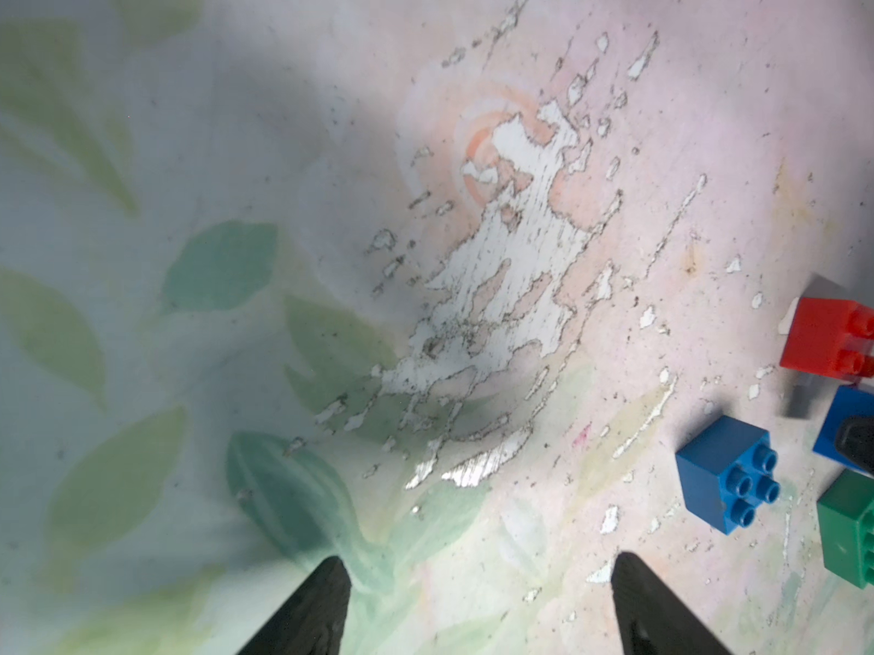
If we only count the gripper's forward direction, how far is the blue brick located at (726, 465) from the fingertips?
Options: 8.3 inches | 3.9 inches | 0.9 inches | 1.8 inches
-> 1.8 inches
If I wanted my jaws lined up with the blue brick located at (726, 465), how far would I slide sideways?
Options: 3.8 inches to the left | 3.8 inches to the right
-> 3.8 inches to the right
